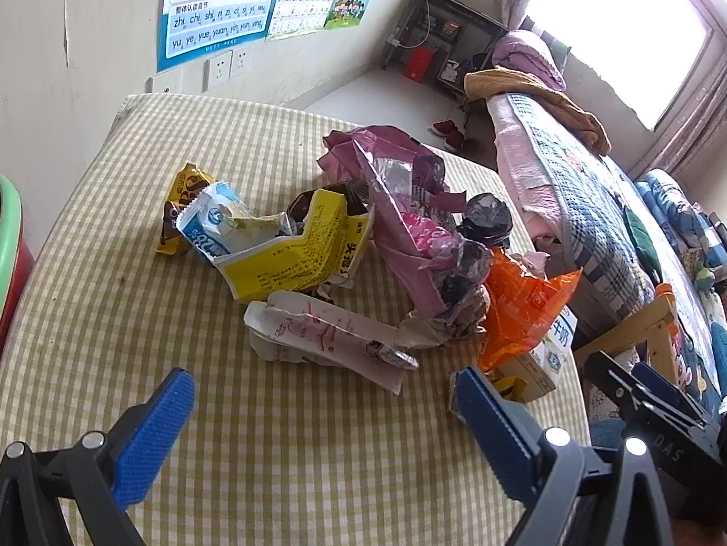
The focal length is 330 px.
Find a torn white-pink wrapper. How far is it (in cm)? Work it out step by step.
Position in the image: (295, 327)
Endpoints: (244, 316), (416, 362)
Size in pixels = √((416 − 244)² + (362 − 316)²) = 178 px
Actual size ≈ 10.6 cm
Distance = focal length × actual size / size in pixels = 330 × 10.6 / 178 = 19.7 cm
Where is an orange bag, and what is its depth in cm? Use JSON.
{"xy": [526, 303], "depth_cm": 22.1}
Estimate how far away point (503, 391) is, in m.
0.200
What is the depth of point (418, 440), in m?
0.198
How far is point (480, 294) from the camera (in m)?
0.196
